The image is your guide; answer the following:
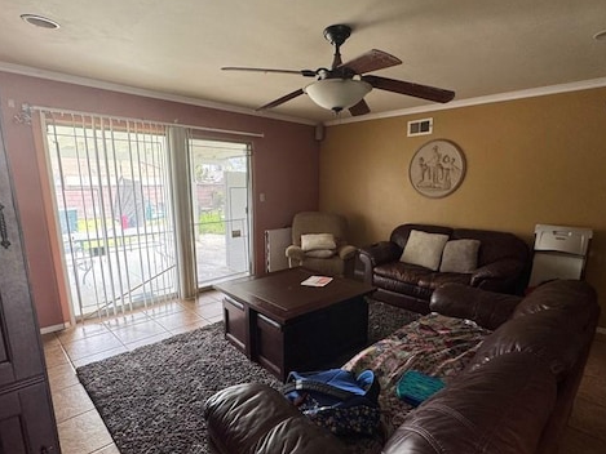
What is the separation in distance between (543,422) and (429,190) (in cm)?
370

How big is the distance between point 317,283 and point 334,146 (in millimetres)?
2975

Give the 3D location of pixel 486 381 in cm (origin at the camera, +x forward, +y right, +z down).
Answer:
(82, 48, 41)

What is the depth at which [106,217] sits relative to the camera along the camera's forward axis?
11.1 ft

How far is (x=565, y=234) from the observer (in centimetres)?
307

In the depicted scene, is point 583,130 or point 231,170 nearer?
point 583,130

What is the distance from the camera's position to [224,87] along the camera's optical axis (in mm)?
3413

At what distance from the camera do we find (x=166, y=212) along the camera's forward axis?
384cm

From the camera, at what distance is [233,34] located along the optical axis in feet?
7.20

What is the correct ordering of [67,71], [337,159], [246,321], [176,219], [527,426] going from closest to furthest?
1. [527,426]
2. [246,321]
3. [67,71]
4. [176,219]
5. [337,159]

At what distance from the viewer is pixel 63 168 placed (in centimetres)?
315

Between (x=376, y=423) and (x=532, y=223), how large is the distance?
317 centimetres

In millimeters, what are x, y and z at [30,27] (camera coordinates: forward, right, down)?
(2146, -1676, -1214)

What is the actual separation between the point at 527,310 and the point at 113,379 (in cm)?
270

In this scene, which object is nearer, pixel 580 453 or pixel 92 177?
pixel 580 453

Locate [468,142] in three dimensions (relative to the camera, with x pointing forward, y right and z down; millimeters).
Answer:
(3821, 1914, -957)

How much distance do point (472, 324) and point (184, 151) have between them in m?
3.36

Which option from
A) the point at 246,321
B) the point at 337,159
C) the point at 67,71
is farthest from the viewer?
the point at 337,159

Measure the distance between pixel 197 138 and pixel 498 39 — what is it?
10.2 ft

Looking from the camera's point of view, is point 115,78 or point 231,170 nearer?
point 115,78

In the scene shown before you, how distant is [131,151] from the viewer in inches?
138

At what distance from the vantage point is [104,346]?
112 inches

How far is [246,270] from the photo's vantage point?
4.81 metres
